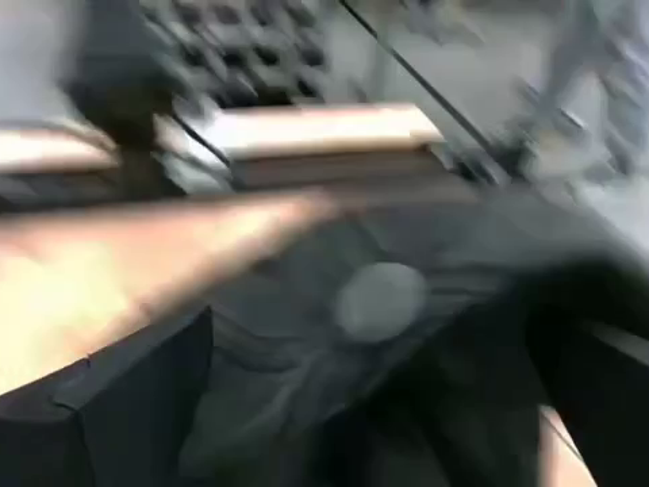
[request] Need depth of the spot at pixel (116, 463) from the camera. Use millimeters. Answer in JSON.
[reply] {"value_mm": 68}
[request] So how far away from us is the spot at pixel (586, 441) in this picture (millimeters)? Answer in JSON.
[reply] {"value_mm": 85}
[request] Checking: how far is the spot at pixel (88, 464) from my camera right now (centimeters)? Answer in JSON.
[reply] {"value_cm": 6.1}
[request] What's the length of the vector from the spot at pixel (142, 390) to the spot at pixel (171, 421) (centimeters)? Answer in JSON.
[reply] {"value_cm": 1.4}
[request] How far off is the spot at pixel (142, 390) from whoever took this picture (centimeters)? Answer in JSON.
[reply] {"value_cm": 7.4}
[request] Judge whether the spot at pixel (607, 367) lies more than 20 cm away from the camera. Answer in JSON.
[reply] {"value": false}
